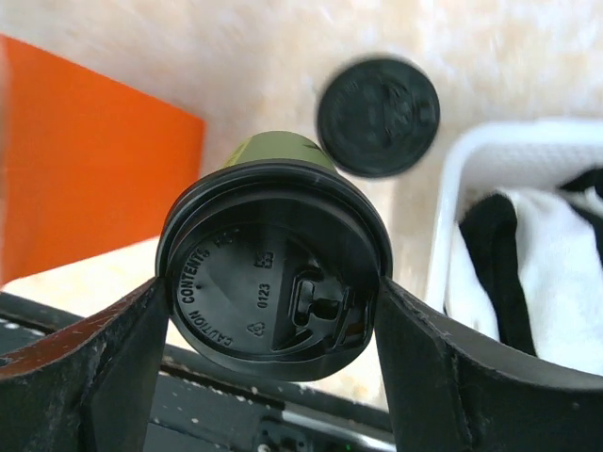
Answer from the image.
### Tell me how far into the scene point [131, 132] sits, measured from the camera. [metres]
The depth is 0.284 meters.

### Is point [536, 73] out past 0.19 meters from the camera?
yes

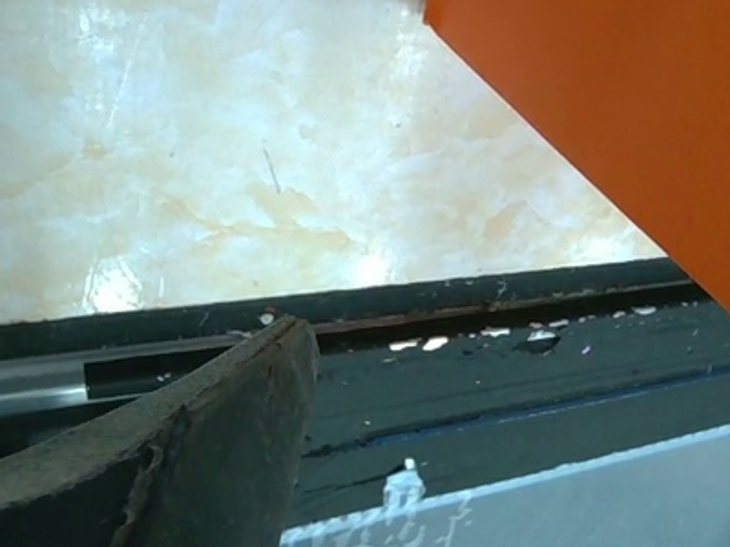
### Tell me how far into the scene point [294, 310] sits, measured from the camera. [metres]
The depth is 0.351 meters.

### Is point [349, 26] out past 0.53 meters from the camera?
no

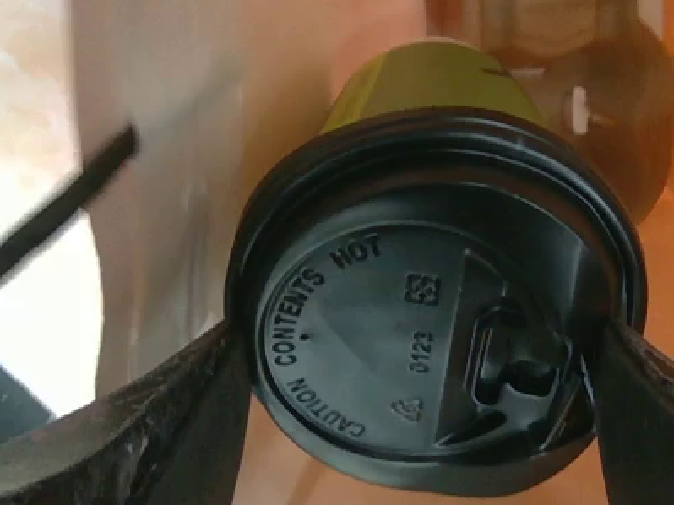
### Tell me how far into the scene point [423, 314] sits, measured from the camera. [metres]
The depth is 0.139 meters.

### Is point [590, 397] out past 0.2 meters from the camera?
no

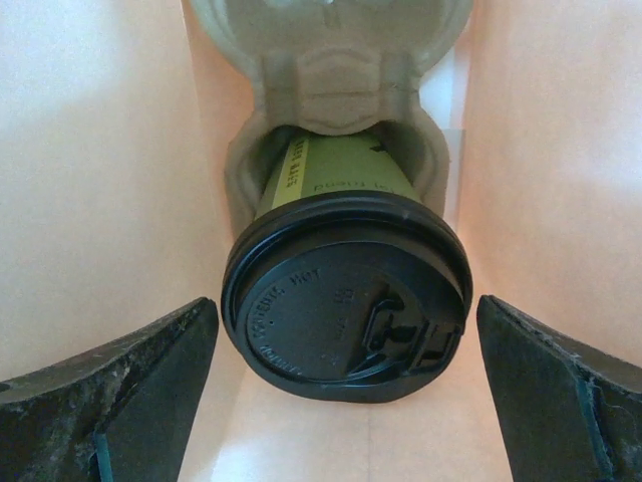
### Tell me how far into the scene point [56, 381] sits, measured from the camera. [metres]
The depth is 0.080 meters.

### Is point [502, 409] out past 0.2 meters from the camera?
no

